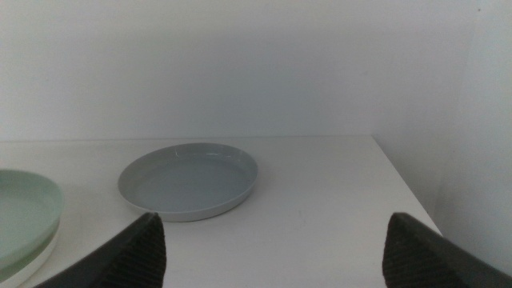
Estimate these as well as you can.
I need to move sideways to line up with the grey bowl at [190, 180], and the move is 9.8 centimetres left.
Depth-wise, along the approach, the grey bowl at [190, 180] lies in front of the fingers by 36.2 centimetres.
